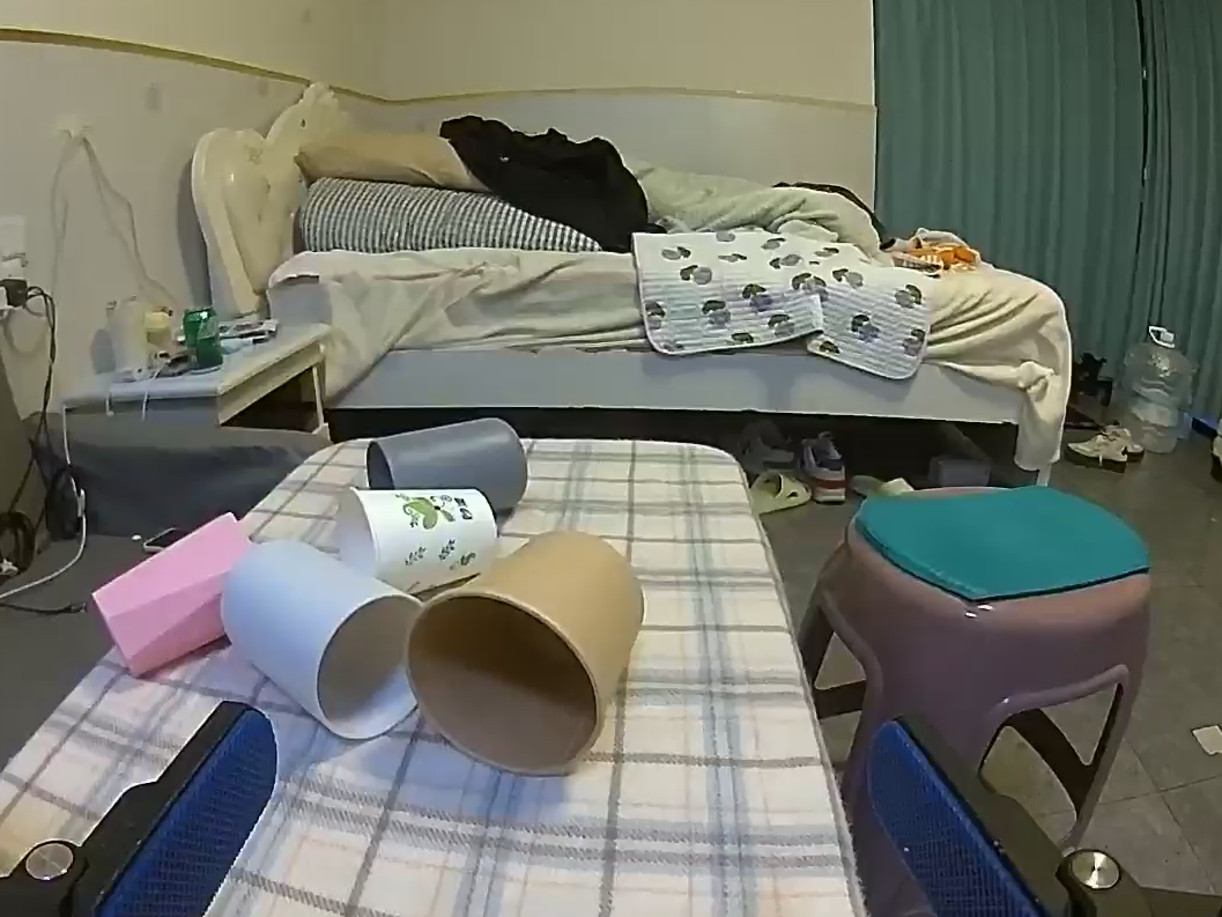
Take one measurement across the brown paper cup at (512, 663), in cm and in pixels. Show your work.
Actual size ~ 11.0 cm
Endpoints: (473, 757), (567, 532)
Apparent size = sqrt((567 - 473)**2 + (757 - 532)**2) = 244 px
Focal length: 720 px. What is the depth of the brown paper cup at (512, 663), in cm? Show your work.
Distance = focal length * actual size / apparent size = 720 * 11.0 / 244 = 32.5 cm
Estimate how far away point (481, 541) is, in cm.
41.8
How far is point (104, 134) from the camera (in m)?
1.081
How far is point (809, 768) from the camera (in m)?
0.284
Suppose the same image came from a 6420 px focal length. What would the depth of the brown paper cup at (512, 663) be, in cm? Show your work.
Distance = focal length * actual size / apparent size = 6420 * 11.0 / 244 = 289.4 cm
